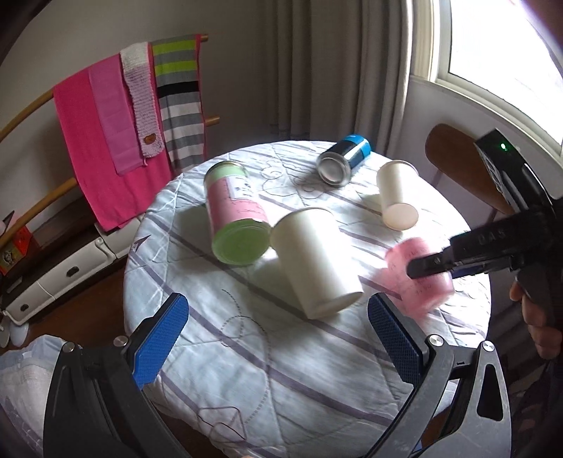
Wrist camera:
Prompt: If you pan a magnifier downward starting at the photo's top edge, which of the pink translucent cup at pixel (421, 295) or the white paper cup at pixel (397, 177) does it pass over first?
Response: the white paper cup

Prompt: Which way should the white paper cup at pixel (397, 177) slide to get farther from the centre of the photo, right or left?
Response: right

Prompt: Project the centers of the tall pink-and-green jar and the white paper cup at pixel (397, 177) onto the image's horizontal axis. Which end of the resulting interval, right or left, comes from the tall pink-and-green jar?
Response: left

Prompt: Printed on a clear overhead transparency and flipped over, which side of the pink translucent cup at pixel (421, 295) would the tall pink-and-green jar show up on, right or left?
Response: right

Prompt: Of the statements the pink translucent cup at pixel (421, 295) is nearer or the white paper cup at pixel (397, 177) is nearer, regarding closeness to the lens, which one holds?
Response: the pink translucent cup is nearer

